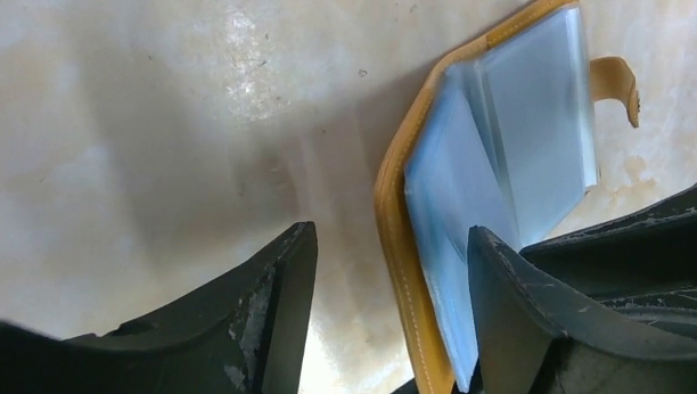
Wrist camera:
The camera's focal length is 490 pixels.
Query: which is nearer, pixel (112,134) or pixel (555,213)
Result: pixel (112,134)
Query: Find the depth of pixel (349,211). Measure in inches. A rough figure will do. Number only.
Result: 7
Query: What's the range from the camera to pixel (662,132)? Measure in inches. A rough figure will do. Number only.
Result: 11
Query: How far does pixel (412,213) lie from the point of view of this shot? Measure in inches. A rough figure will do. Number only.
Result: 5
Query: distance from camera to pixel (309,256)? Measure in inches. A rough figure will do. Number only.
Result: 5
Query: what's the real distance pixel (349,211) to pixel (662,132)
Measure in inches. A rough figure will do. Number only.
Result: 9
